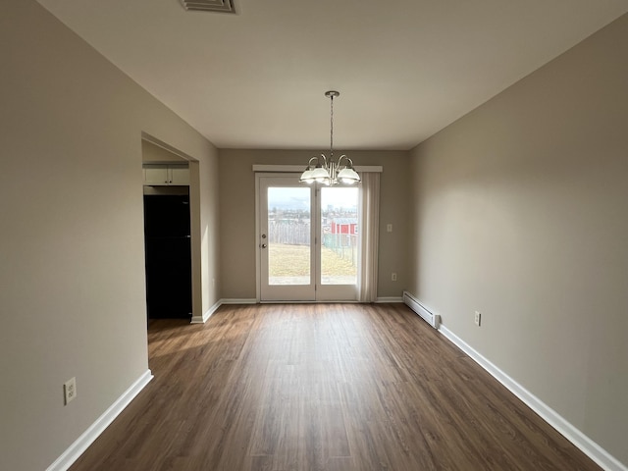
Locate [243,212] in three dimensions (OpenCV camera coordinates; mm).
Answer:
(-1082, -356, 4816)

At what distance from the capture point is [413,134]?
13.2 ft

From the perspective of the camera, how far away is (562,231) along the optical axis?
2.03 meters

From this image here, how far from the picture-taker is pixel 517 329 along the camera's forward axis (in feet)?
8.04

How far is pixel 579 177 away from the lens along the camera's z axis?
191cm

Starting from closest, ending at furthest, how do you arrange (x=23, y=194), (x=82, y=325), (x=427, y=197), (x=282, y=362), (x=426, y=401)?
(x=23, y=194) < (x=82, y=325) < (x=426, y=401) < (x=282, y=362) < (x=427, y=197)

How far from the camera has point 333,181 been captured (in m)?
2.89

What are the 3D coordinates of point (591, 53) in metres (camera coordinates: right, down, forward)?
(1.61, -1.06, 1.82)

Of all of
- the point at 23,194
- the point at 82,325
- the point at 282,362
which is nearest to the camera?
the point at 23,194

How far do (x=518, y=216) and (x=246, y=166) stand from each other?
11.9 feet

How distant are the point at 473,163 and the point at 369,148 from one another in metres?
1.94

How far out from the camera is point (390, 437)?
6.40 feet

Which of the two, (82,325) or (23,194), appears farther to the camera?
(82,325)

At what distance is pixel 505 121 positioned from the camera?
258cm

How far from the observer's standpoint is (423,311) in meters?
4.21

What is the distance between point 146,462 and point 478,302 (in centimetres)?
288

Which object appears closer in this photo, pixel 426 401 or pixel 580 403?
pixel 580 403

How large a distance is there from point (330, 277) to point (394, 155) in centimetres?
218

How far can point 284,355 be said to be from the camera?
308cm

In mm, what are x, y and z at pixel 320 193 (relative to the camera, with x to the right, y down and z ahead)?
(99, -648, 4848)

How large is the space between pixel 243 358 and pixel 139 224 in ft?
5.11

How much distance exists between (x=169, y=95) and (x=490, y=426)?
11.5 ft

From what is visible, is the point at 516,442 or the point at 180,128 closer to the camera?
the point at 516,442
